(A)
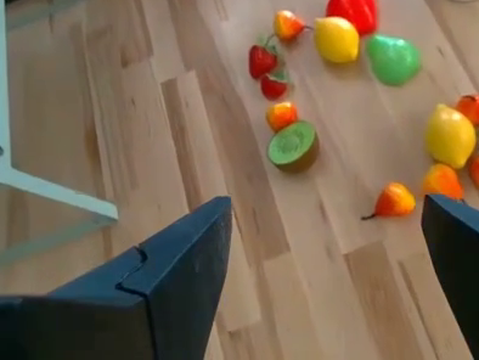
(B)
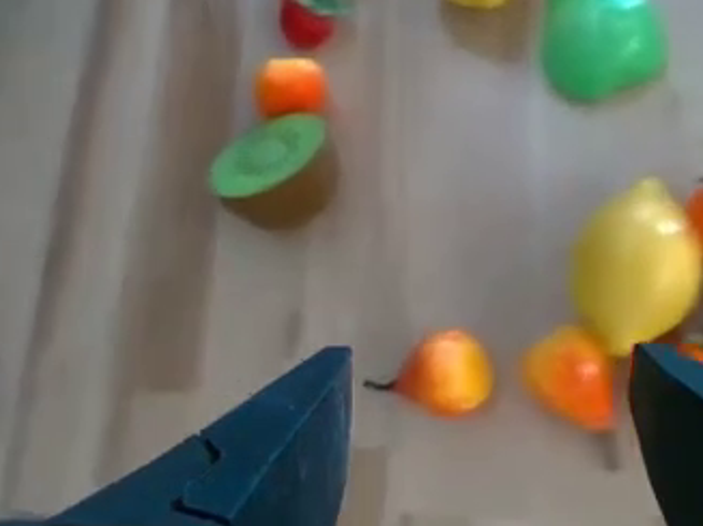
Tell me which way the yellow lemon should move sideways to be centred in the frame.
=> left
